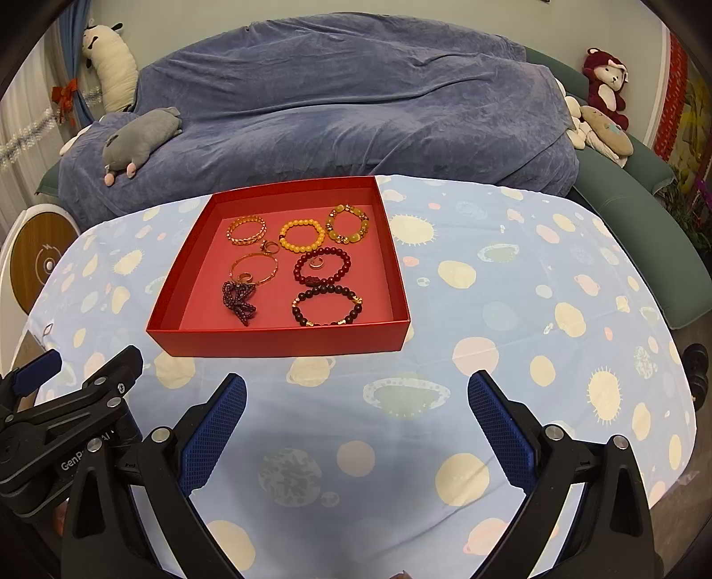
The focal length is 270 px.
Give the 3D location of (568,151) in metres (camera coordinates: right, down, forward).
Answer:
(0.887, -0.624, 0.778)

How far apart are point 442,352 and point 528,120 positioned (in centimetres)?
115.0

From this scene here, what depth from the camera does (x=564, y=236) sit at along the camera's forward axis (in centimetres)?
36.5

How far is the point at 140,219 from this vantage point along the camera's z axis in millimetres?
414

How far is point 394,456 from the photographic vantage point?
19.1 cm

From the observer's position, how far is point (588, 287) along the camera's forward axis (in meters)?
0.295

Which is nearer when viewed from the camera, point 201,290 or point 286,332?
point 286,332

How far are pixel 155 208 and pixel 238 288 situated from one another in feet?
1.198

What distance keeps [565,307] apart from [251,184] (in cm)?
88.4

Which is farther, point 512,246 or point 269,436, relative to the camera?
point 512,246

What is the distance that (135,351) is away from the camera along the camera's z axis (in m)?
0.121

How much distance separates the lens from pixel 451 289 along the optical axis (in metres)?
0.293

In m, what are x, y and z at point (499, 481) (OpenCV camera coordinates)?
(0.118, 0.150, 0.169)

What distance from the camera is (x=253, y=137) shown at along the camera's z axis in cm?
75.1

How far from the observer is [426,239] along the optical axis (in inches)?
13.64

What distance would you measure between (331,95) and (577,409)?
4.131ft

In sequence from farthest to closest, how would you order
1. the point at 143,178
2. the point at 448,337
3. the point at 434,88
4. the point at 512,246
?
the point at 434,88 > the point at 143,178 > the point at 512,246 > the point at 448,337

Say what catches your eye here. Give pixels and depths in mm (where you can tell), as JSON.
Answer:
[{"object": "gold cuff", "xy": [247, 230], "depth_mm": 363}, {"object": "crumpled dark red beaded strand", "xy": [239, 302]}, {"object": "counter", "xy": [512, 312], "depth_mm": 273}, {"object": "red box", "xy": [285, 343], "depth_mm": 224}, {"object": "red bead bracelet", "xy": [323, 267]}, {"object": "dark bead bracelet", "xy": [327, 307]}]
